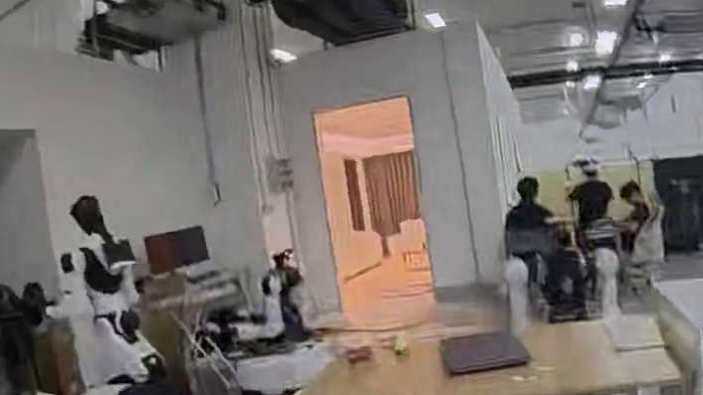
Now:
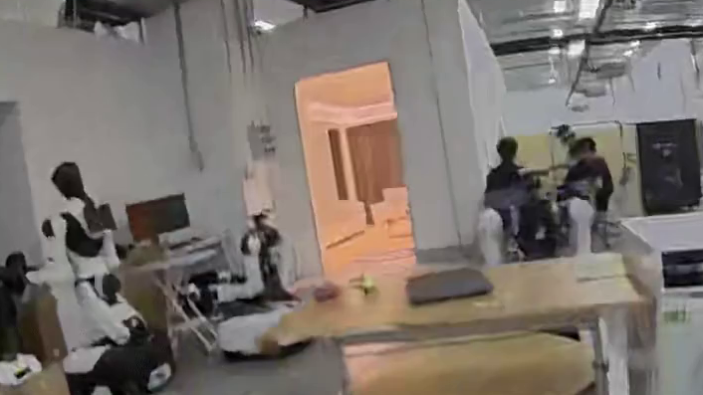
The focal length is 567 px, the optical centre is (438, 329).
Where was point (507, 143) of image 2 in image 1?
[527, 182]
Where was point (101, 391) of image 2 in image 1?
out of view
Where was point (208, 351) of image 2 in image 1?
[226, 388]
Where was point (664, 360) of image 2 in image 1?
out of view
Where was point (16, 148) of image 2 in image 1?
[34, 177]
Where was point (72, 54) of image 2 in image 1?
[91, 82]
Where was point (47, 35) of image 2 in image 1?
[66, 62]
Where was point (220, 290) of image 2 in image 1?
[239, 328]
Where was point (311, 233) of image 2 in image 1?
[329, 266]
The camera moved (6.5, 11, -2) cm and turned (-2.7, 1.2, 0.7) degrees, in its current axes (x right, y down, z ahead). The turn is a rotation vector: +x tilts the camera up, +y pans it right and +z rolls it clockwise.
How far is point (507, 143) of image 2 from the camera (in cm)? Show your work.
In image 1: (527, 182)
Lens distortion: too large to triangulate
Depth by eye ≈ 497.7 cm
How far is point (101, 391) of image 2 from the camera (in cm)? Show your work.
In image 1: out of view, so can't triangulate
Depth by eye ≈ 311.7 cm
